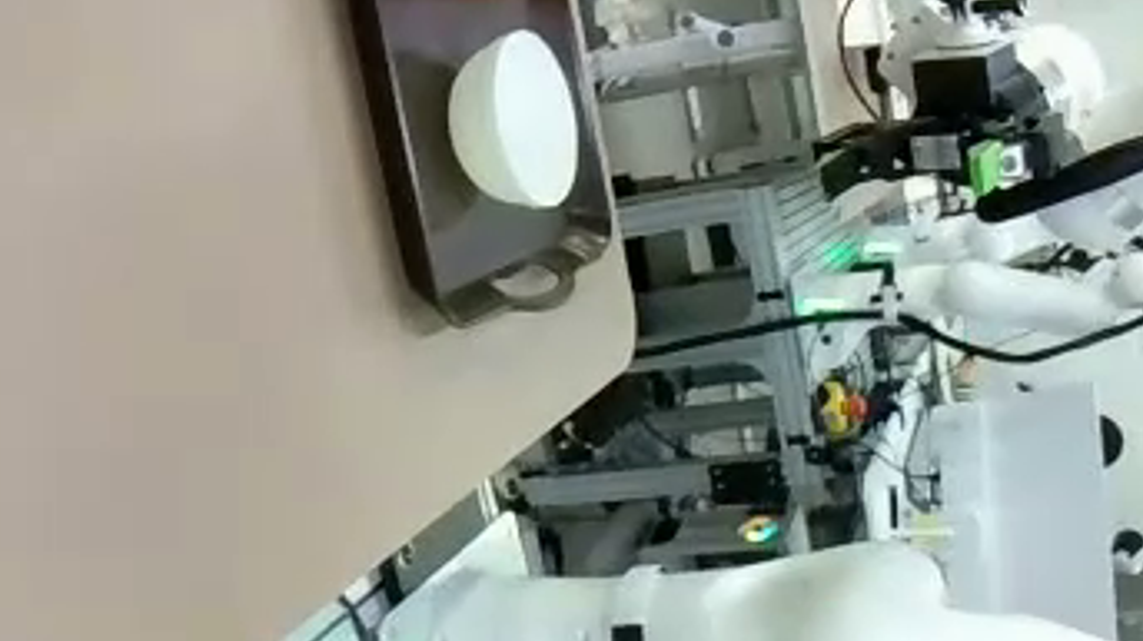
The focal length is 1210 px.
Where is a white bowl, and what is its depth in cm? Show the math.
Location: (513, 114)
Endpoints: (513, 34), (513, 204)
Span in the image = 204 - 34 = 170 px
Real span: about 11.1 cm
Distance from the camera = focal length * real span / span in the image = 1210 * 11.1 / 170 = 79.0 cm
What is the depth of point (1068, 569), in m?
2.494
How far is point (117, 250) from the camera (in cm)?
47.1
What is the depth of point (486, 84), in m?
0.719
